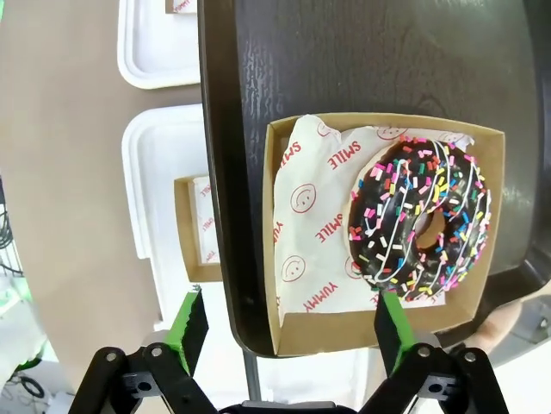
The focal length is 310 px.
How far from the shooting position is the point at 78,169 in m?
0.360

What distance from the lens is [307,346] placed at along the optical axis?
17.2cm

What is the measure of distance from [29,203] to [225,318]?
342mm

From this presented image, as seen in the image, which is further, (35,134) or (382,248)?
(35,134)

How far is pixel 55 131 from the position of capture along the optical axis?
0.342 m

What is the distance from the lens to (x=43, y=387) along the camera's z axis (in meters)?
1.485

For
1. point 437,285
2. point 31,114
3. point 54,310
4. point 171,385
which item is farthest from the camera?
point 54,310

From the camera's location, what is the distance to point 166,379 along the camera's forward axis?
0.275 feet

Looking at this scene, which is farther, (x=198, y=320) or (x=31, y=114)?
(x=31, y=114)

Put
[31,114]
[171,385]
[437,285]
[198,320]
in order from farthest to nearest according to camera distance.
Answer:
1. [31,114]
2. [437,285]
3. [198,320]
4. [171,385]

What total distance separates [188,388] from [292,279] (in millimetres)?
99

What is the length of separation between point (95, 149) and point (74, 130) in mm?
43

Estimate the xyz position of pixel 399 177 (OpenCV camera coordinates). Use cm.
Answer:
(5.8, -1.8, 14.0)

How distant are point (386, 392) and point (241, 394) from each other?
1.519 ft

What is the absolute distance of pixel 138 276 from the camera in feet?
1.333

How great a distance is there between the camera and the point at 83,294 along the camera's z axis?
408 mm

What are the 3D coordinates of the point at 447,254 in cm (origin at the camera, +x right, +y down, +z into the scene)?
(9.3, 2.2, 15.3)

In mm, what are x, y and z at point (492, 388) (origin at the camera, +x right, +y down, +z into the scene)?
(67, 54, 69)

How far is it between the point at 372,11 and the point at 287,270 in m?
0.167

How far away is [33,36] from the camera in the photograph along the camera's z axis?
0.298 m

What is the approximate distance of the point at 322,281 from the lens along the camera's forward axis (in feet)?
0.573

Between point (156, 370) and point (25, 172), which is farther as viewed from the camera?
point (25, 172)
